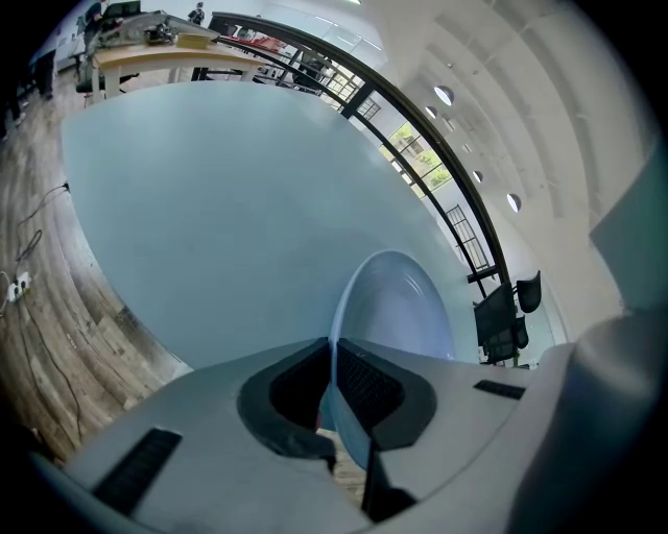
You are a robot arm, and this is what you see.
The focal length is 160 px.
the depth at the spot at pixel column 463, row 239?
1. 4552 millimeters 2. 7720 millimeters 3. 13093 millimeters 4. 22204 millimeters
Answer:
1. 4552 millimeters
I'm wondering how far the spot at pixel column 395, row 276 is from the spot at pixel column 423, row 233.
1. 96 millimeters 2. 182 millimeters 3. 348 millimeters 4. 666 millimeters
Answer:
3. 348 millimeters
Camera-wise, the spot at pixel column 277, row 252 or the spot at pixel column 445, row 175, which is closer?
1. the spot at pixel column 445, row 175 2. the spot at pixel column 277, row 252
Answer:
2. the spot at pixel column 277, row 252
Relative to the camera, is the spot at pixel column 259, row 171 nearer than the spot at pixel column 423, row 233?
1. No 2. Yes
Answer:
2. Yes
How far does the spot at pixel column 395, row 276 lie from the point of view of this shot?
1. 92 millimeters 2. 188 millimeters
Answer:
2. 188 millimeters
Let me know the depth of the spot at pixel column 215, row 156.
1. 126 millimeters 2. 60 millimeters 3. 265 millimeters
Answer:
1. 126 millimeters
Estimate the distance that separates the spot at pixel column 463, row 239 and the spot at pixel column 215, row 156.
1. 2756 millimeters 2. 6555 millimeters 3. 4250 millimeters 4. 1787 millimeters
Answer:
2. 6555 millimeters
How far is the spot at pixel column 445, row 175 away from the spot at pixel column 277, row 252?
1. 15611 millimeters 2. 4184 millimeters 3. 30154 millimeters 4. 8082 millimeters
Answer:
4. 8082 millimeters
